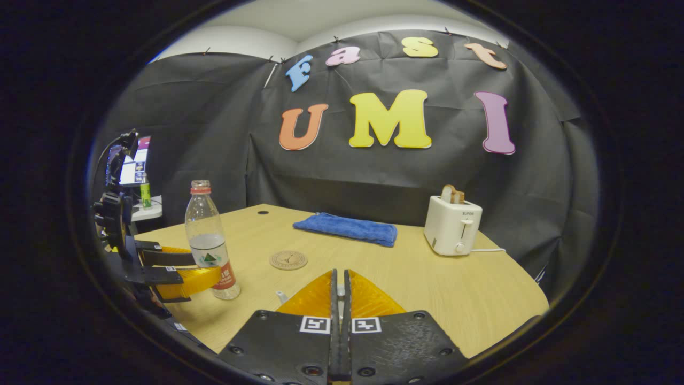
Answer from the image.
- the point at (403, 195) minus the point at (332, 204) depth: -5.8 inches.
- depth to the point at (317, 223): 24.0 inches.
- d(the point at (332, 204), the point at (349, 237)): 11.1 inches.
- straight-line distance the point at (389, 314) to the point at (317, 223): 21.8 inches.
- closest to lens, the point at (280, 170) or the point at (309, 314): The point at (309, 314).
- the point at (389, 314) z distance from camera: 2.8 inches.
